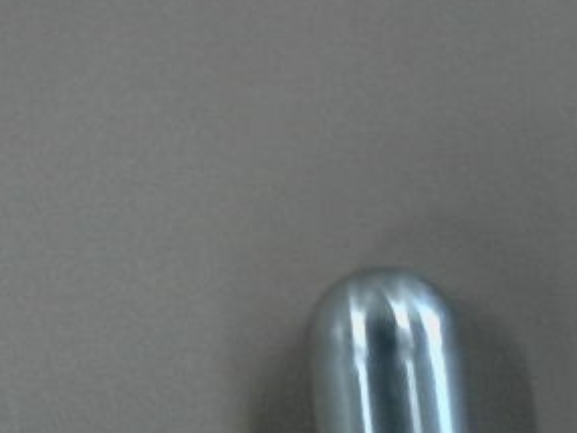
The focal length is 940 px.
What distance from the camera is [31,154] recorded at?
164mm

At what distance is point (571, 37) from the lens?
0.512 feet

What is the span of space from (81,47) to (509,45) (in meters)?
0.07

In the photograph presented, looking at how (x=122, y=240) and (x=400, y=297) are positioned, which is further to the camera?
(x=122, y=240)

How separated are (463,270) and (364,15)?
1.84 inches

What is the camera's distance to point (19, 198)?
0.16 meters

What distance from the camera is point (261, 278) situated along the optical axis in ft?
0.53

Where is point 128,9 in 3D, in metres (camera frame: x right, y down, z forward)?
(-0.027, -0.035, 0.162)

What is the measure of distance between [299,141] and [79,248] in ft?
0.14

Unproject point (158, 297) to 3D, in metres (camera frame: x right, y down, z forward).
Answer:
(-0.022, 0.014, 0.161)

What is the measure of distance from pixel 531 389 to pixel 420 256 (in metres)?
0.03

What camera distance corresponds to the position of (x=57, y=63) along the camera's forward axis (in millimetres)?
163

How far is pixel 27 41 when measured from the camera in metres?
0.16

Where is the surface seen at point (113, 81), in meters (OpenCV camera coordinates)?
(-0.029, -0.023, 0.163)

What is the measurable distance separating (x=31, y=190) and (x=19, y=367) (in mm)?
30

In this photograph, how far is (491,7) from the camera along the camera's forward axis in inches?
6.20

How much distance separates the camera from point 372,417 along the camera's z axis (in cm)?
14.2

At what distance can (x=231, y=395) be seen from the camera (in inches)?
6.31

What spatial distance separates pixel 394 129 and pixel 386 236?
0.060ft
